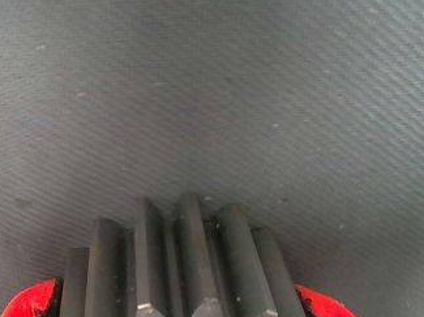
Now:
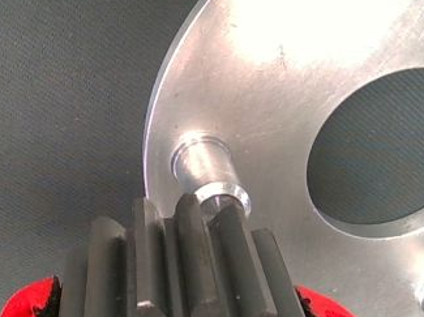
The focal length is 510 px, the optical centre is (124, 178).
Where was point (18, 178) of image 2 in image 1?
[271, 90]
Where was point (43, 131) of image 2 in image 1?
out of view
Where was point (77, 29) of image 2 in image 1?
out of view
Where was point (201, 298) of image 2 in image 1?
on the gripper
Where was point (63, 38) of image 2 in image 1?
out of view
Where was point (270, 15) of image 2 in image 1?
out of view
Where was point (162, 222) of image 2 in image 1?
on the gripper
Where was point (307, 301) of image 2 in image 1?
on the gripper
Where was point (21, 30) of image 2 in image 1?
out of view
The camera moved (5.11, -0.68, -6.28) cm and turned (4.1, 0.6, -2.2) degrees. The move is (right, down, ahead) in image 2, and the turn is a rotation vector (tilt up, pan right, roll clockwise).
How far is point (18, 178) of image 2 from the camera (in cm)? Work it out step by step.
Same point in image 1: (271, 90)
Lens distortion: small
With the camera's turn undone = (271, 90) rotated by (-4.1, -0.6, 2.2) degrees = (266, 133)
Disparity in x = 266 - 18 = 248 px
Pixels from centre = 266 - 124 = 142 px
Depth = (focal length * move right - pixels from centre * move ahead) / disparity = (510 * 5.11 - 142 * (-6.28)) / 248 = (2606.1 - (-891.76)) / 248 = 3497.86 / 248 = 14.1 cm
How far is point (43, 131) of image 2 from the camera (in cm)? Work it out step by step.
Same point in image 1: out of view, so can't triangulate
Estimated depth ~ 13.4 cm
